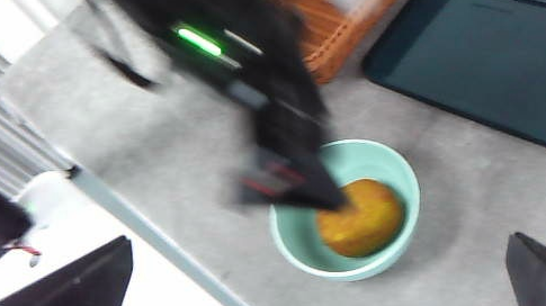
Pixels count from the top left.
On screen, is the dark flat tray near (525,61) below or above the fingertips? In the picture, the dark flat tray near (525,61) is above the fingertips.
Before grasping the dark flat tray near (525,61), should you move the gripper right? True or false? true
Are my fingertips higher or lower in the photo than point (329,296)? The fingertips are higher in the photo.
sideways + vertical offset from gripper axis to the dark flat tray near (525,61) Move 19.6 centimetres to the right and 4.4 centimetres down.
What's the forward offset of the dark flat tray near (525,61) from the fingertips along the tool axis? Close to 37.2 centimetres.
